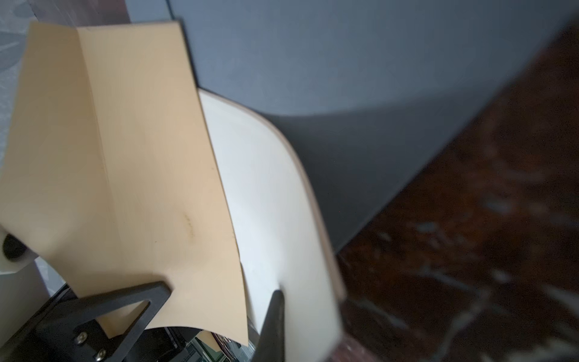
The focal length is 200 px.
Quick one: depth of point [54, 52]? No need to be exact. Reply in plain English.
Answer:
The distance between the lens and point [54, 52] is 11 centimeters.
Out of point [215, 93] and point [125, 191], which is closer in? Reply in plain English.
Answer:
Depth-wise, of point [215, 93] and point [125, 191], the nearer is point [215, 93].
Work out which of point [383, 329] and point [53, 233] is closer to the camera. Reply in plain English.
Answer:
The nearer to the camera, of point [383, 329] and point [53, 233], is point [383, 329].
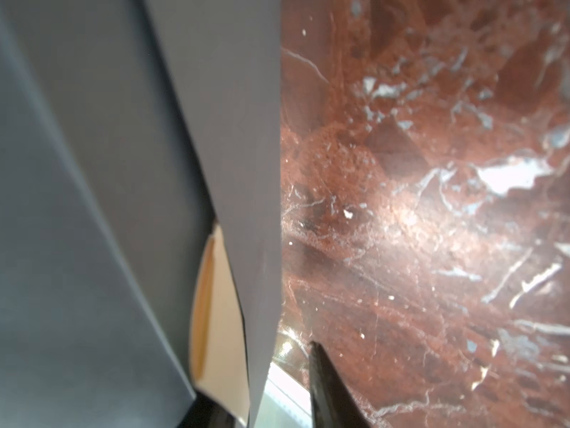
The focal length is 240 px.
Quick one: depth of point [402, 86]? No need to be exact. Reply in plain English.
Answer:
The distance between the lens and point [402, 86] is 11 centimeters.
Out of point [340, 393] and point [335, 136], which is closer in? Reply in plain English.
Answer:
Depth-wise, of point [340, 393] and point [335, 136], the nearer is point [340, 393].
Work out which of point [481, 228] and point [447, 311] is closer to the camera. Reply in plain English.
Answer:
The nearer to the camera, of point [481, 228] and point [447, 311], is point [481, 228].
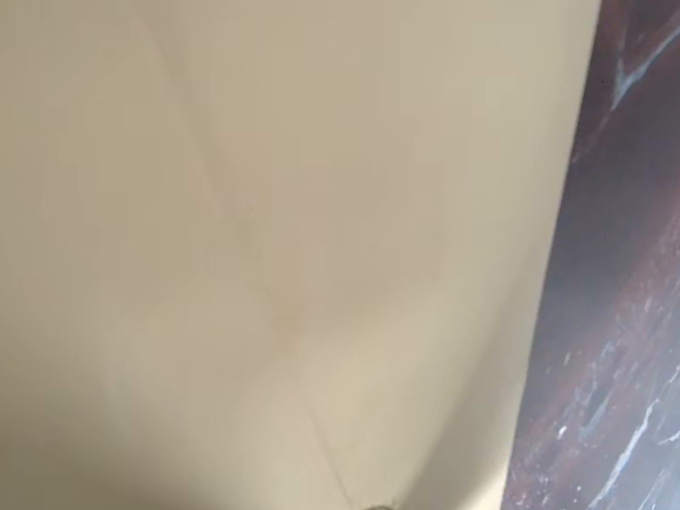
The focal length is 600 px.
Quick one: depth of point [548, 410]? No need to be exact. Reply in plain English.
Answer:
The distance between the lens and point [548, 410] is 16 centimeters.
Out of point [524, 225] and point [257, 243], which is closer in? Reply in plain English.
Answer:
Depth-wise, of point [524, 225] and point [257, 243], the nearer is point [257, 243].
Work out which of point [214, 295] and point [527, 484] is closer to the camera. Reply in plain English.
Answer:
The nearer to the camera, of point [214, 295] and point [527, 484], is point [214, 295].
